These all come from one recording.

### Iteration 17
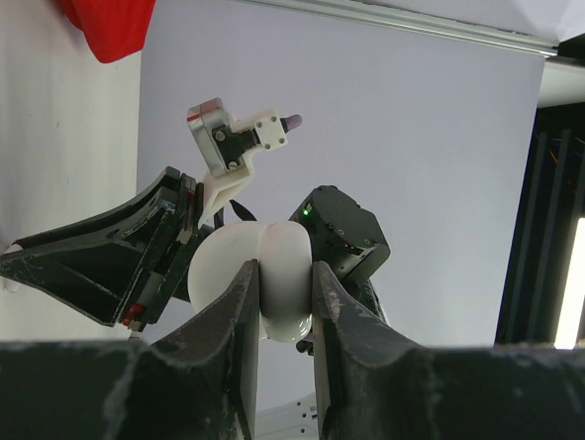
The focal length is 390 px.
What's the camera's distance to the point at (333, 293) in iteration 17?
approximately 4.2 inches

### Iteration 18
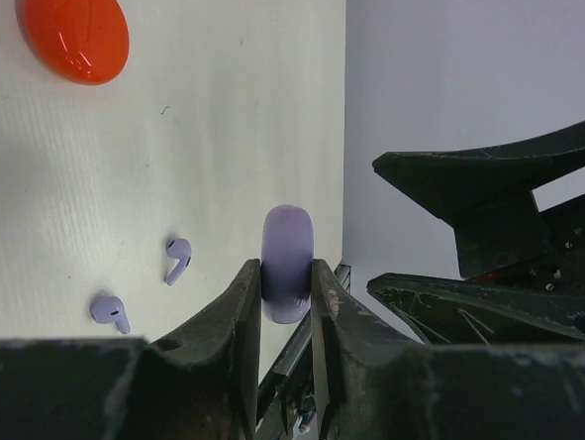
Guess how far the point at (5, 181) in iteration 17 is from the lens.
approximately 9.7 inches
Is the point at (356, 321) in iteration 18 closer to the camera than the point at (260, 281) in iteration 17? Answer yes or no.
yes

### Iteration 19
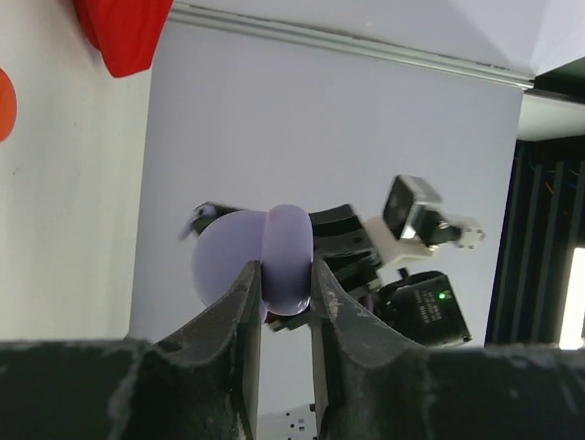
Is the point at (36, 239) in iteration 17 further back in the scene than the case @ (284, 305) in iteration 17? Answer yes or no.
yes
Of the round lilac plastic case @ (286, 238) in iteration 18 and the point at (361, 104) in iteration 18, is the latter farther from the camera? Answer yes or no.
yes
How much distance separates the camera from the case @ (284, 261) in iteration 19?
approximately 5.4 inches
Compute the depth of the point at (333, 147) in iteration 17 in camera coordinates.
approximately 33.7 inches
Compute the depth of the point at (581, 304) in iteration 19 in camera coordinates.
approximately 73.8 inches
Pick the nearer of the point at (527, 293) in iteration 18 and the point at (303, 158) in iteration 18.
the point at (527, 293) in iteration 18
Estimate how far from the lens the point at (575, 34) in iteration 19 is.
approximately 30.5 inches
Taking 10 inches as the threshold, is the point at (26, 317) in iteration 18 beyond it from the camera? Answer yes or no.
no
